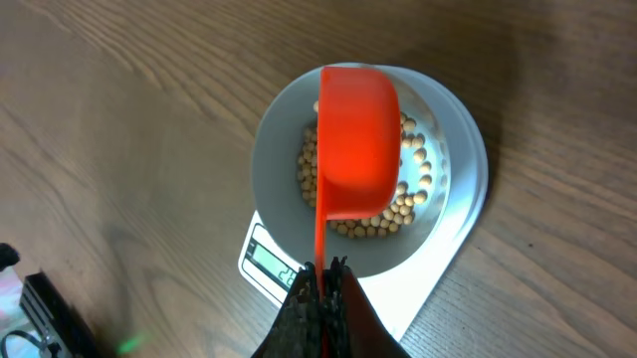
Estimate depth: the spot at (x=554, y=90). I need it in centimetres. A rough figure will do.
20 centimetres
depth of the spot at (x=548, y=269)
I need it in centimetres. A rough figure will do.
20 centimetres
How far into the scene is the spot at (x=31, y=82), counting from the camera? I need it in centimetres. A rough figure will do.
53 centimetres
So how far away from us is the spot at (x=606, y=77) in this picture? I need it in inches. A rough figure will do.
7 inches
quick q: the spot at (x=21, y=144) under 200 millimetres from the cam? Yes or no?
No
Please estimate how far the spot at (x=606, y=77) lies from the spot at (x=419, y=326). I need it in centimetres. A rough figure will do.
20 centimetres
